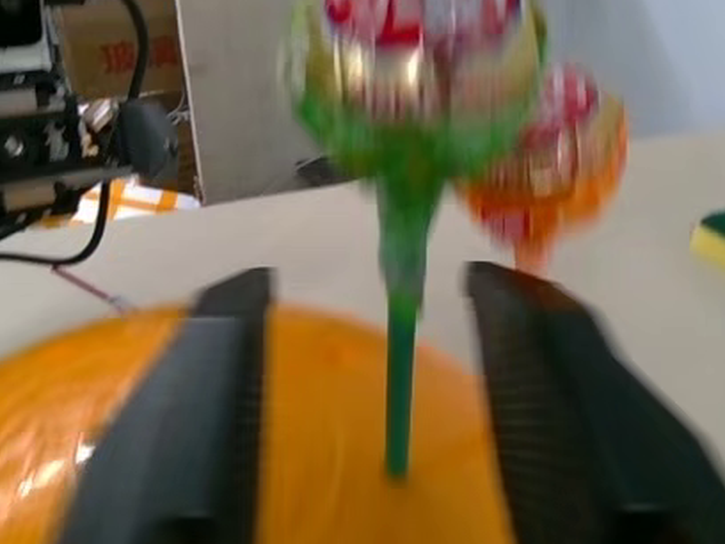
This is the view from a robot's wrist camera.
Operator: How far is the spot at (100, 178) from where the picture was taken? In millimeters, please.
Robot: 262 millimeters.
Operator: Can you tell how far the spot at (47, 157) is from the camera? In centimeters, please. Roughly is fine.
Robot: 25 centimeters.
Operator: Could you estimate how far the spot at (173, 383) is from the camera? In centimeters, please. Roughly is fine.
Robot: 7 centimeters.
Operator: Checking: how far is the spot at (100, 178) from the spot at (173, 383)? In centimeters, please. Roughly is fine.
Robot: 21 centimeters.
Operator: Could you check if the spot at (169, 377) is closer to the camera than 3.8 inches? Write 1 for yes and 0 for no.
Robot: 1
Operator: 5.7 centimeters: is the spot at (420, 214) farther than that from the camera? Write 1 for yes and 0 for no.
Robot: 1
